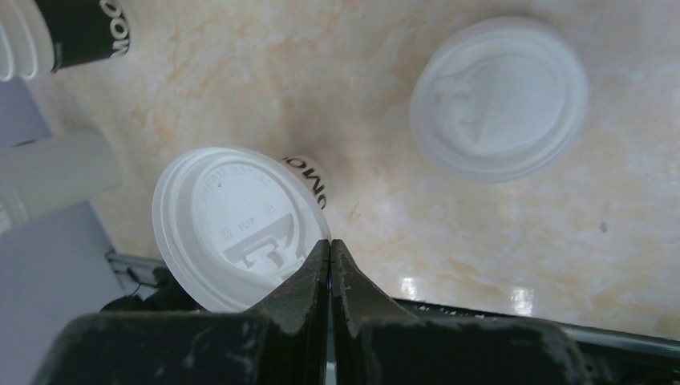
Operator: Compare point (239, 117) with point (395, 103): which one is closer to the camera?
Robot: point (395, 103)
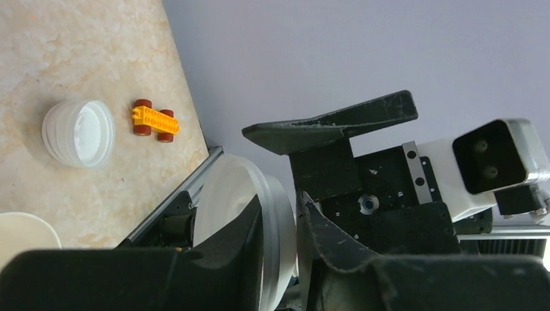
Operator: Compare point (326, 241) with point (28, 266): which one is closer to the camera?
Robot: point (28, 266)
